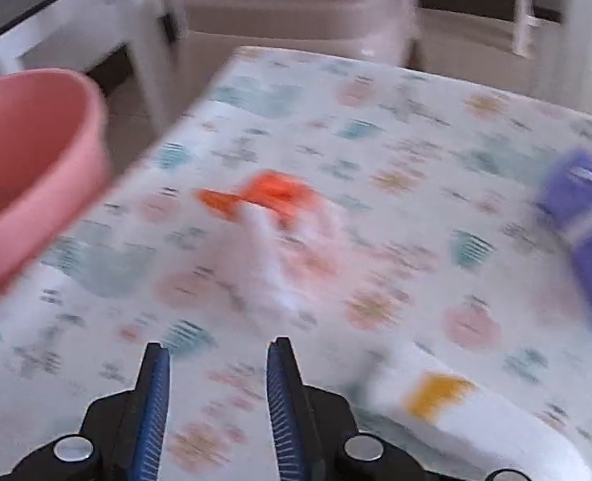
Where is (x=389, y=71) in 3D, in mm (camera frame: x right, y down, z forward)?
(67, -115, 323)

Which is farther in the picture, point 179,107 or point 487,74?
point 487,74

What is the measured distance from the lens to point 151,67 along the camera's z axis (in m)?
0.704

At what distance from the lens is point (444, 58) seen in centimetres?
136.6

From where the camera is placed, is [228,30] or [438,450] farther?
[228,30]

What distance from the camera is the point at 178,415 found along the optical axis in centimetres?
18.5

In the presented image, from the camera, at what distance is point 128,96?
138.7 cm

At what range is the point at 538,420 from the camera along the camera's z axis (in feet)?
0.506

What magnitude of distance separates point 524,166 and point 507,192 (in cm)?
2.7

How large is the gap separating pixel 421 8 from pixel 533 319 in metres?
1.700

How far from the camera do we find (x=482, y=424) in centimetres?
15.5

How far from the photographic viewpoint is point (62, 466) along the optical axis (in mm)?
68

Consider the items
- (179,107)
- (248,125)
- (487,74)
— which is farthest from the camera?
(487,74)

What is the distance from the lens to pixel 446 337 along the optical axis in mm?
201

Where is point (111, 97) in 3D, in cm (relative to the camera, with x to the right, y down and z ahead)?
(-55.2, -44.0, 138.7)

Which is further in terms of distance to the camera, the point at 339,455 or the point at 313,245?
the point at 313,245

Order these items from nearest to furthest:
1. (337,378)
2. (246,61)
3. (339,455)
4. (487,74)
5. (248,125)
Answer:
(339,455), (337,378), (248,125), (246,61), (487,74)

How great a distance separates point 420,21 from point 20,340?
1658 mm

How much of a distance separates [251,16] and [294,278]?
0.432 metres

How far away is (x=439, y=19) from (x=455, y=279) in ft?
5.257

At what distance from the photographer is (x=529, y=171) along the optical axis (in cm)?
26.1

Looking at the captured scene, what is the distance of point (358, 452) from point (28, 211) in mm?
218

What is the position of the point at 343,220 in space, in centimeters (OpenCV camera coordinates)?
(2.4, -1.0, 25.1)
